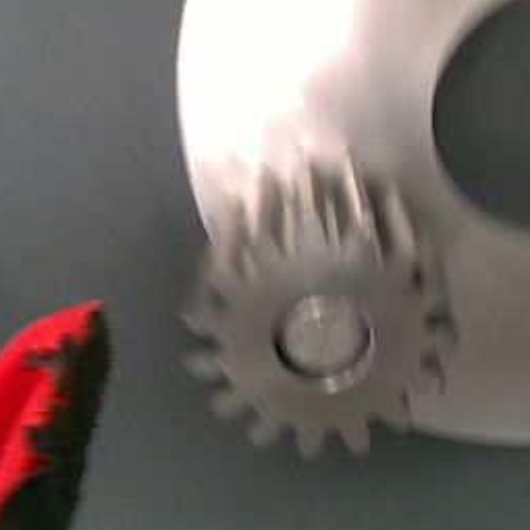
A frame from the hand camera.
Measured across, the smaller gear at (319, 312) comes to 37 mm.
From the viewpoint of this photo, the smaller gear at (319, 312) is 121 mm away.
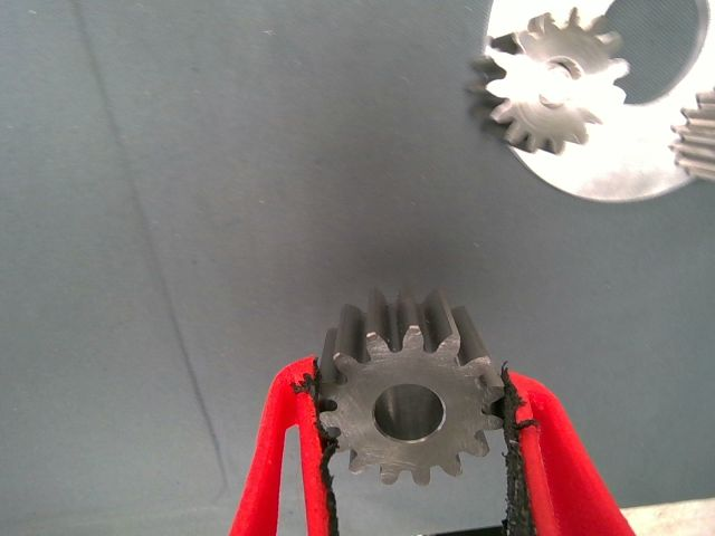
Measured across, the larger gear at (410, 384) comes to 36 mm.
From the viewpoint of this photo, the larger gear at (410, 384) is 95 mm away.
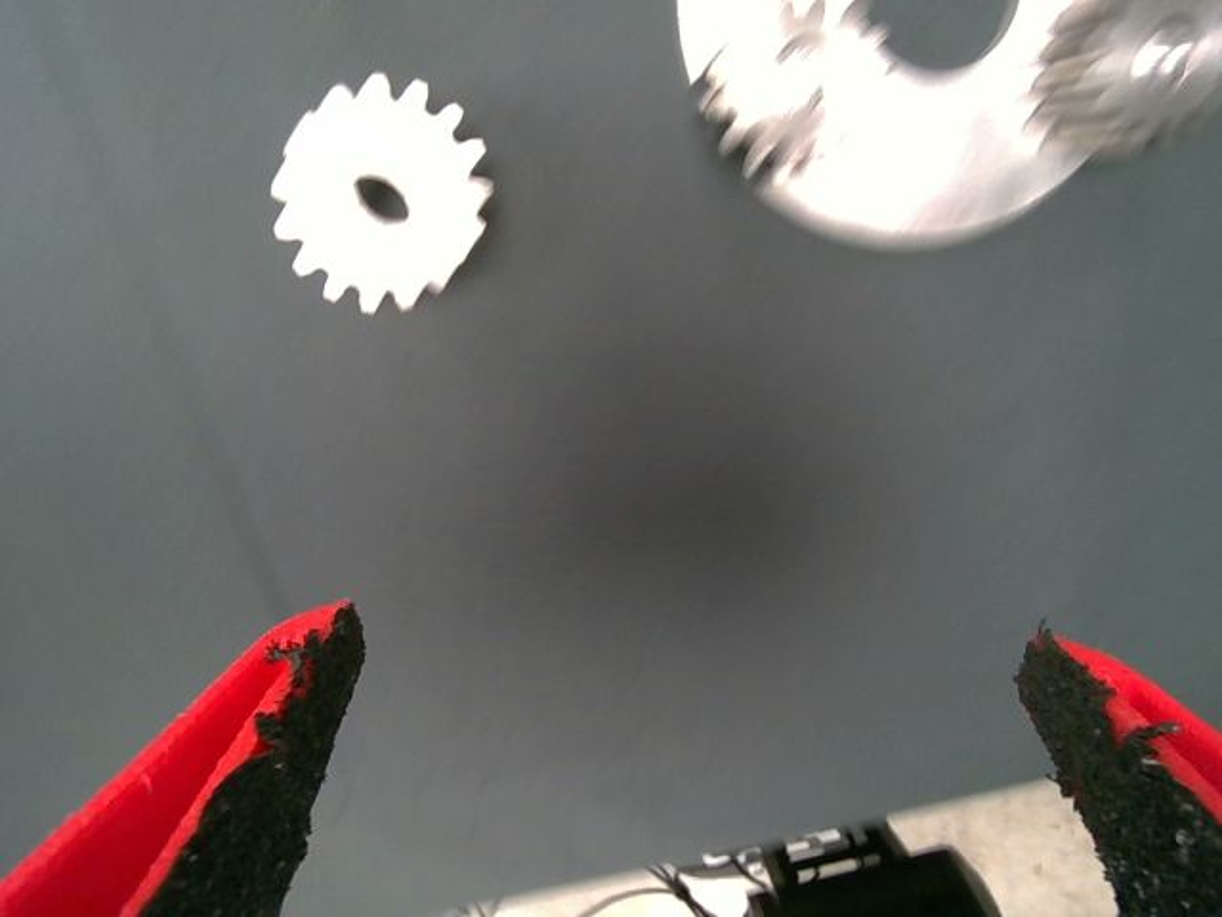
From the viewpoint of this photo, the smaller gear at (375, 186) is 194 mm away.
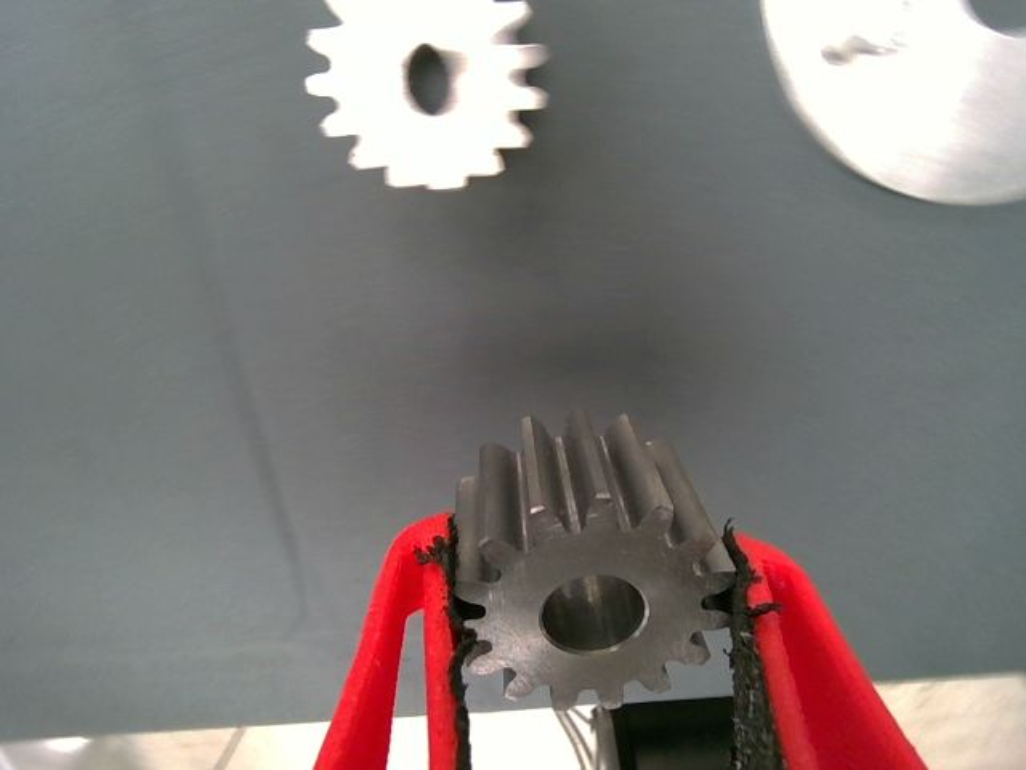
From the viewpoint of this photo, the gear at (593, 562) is 84 mm away.
